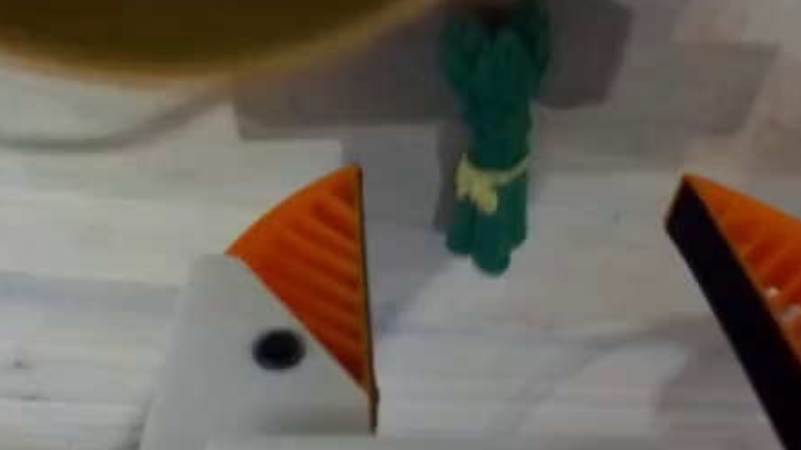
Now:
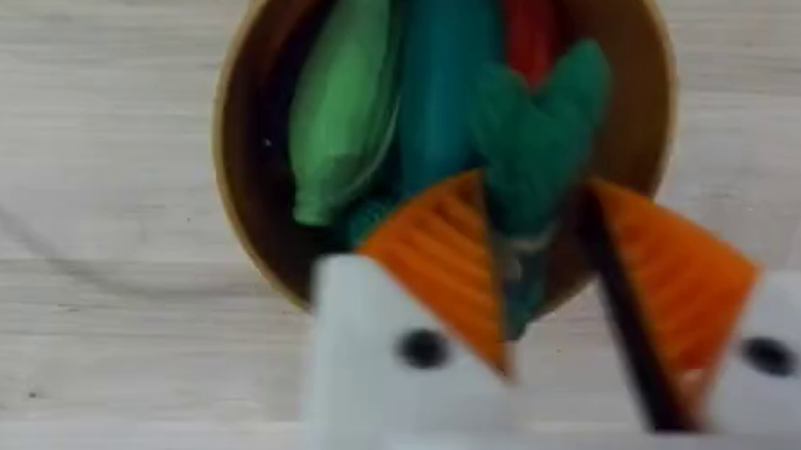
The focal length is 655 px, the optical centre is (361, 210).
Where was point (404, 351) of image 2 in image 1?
on the gripper
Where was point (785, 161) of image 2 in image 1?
out of view
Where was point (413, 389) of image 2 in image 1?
on the gripper
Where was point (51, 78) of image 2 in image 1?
out of view
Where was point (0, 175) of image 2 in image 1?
out of view
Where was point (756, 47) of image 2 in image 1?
out of view
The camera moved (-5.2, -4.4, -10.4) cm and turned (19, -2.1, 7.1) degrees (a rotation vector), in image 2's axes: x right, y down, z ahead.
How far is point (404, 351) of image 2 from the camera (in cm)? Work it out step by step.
Match in image 1: it moves with the camera, so can't triangulate
Depth ≈ 11.4 cm
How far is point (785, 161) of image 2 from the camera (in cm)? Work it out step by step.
Match in image 1: out of view, so can't triangulate
Depth ≈ 31.7 cm
